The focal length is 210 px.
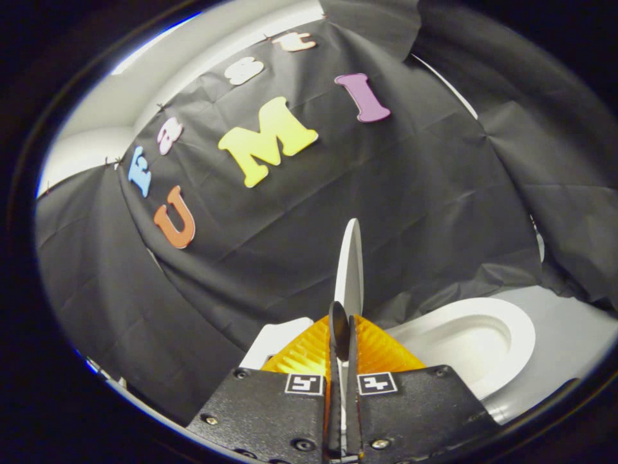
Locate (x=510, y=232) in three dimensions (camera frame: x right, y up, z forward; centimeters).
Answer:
(93.5, 0.3, 62.4)

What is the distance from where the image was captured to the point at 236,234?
965 millimetres

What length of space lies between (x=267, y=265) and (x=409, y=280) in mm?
720

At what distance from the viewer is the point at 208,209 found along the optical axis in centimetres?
94.0

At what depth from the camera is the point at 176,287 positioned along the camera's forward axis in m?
1.058

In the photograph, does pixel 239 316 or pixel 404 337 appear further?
pixel 239 316

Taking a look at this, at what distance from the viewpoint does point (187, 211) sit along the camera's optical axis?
0.955 m

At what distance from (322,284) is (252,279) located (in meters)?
0.373

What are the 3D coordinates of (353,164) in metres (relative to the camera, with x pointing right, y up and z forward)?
(0.173, 0.319, 0.791)

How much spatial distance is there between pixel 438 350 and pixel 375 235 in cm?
62.3

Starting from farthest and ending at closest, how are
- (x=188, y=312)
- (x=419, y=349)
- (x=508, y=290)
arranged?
(x=188, y=312)
(x=508, y=290)
(x=419, y=349)

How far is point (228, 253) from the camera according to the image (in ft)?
3.299

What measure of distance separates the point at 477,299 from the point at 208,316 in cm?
137.7

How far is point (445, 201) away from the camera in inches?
30.01

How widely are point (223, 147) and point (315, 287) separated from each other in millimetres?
899

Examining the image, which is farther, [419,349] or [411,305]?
[411,305]

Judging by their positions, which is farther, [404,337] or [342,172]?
[342,172]

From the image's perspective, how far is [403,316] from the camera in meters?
1.004

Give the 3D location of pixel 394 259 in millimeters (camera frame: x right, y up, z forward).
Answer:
(395, -148, 905)

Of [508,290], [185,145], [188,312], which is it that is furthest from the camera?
[188,312]

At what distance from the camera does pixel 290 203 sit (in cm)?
88.1

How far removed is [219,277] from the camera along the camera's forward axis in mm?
1062

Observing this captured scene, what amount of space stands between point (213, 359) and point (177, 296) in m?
0.528
